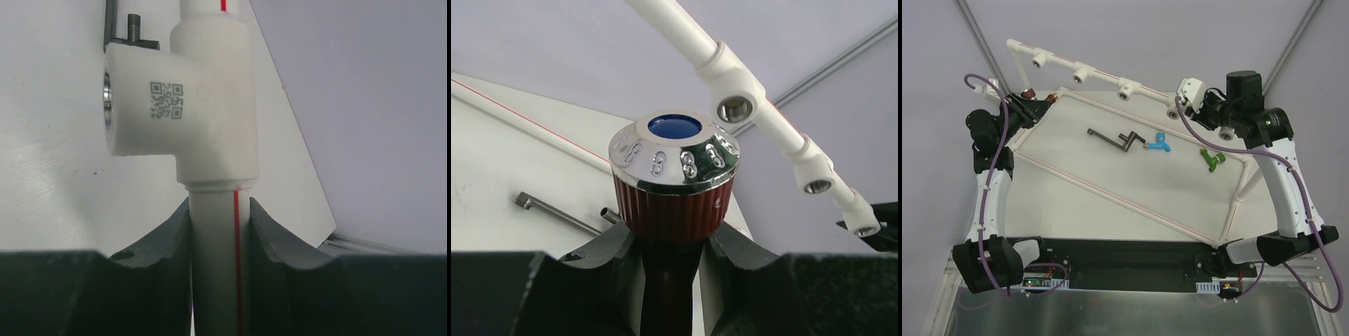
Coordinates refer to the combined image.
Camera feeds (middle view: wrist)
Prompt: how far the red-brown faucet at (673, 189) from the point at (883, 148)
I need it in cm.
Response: Somewhere around 93.4 centimetres.

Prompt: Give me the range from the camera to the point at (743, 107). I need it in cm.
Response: The point at (743, 107) sits about 22.1 centimetres away.

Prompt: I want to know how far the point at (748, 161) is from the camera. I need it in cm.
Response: About 105.6 centimetres from the camera.

